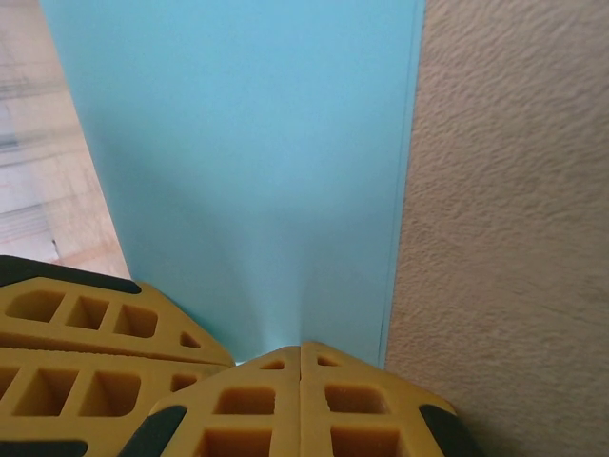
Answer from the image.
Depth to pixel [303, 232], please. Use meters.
Approximately 0.078 meters.
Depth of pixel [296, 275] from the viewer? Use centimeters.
I'd estimate 8.4 centimeters.
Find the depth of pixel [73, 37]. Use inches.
I'd estimate 3.7 inches.
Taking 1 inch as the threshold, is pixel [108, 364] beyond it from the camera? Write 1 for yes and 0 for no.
1
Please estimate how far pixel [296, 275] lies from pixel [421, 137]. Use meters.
roughly 0.045 meters
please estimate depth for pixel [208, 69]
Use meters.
Maybe 0.078 meters.
